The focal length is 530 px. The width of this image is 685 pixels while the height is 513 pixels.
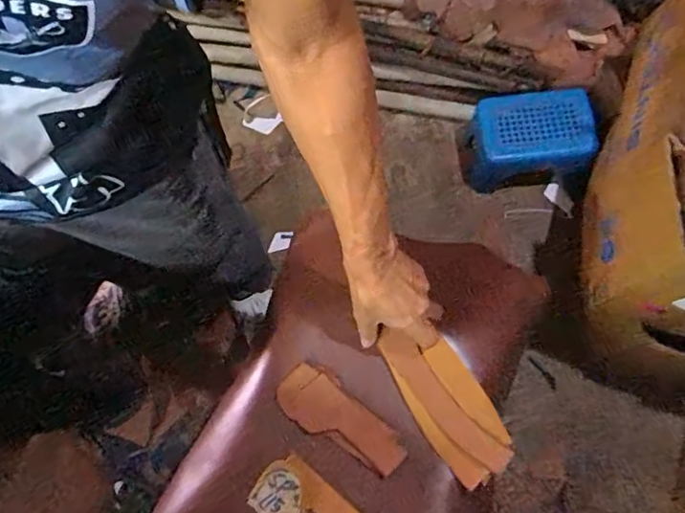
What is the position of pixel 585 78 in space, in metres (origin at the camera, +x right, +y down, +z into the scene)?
(0.586, -0.431, 1.286)

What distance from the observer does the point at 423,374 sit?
60.7cm

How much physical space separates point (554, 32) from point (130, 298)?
117.9 centimetres

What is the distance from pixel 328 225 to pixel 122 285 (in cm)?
49.0

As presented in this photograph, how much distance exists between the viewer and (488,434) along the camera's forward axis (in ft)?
1.880

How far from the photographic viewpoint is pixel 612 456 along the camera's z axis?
45.37 inches

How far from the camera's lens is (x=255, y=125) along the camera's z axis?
4.561 feet

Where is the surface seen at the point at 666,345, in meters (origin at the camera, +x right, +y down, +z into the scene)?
(0.631, 0.173, 1.039)

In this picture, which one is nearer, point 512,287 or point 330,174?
point 330,174

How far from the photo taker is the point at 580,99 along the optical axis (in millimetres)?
1206

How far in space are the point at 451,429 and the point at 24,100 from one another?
0.498 meters

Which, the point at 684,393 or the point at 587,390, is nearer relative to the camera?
the point at 684,393

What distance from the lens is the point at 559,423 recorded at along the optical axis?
1245 mm

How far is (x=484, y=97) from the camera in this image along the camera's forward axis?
1.309m

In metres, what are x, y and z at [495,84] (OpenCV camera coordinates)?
(0.372, -0.418, 1.298)

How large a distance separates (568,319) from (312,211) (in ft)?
2.158

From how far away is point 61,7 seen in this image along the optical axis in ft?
0.682

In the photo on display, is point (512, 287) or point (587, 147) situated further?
point (512, 287)

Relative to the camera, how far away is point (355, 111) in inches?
15.23

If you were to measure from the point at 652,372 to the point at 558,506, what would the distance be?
13.90 inches

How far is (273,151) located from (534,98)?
65.5 cm

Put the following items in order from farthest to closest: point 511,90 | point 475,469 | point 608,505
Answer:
point 511,90 > point 608,505 > point 475,469

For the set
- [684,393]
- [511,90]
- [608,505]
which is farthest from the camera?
[511,90]
